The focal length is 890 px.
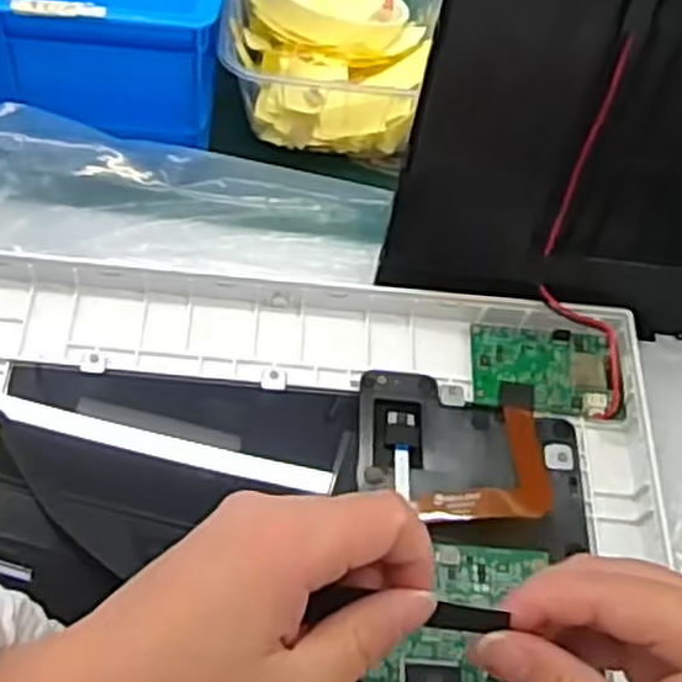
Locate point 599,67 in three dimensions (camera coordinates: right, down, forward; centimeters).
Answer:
(8.9, -9.5, 32.3)

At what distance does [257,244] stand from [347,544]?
209 mm

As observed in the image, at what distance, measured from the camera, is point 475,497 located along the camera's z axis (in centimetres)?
34.1

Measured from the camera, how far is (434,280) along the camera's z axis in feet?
1.231

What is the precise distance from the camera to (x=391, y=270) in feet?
1.247

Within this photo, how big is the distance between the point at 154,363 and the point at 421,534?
0.163 m

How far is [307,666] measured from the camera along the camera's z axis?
223mm

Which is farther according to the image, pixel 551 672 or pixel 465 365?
pixel 465 365

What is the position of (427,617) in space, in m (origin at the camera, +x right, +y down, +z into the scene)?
(0.023, 0.077, 0.248)

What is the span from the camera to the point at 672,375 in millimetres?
408

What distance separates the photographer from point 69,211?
417 mm

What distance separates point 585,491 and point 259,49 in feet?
0.873

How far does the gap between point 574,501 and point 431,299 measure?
0.103 metres

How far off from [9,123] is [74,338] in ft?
0.334

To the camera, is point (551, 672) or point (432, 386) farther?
point (432, 386)

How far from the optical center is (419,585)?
0.249 metres

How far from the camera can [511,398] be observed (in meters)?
0.379

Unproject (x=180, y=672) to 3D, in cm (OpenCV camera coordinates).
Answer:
(-4.0, 8.2, 21.4)

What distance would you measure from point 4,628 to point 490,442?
20.1cm

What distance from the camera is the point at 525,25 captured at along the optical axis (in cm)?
30.8
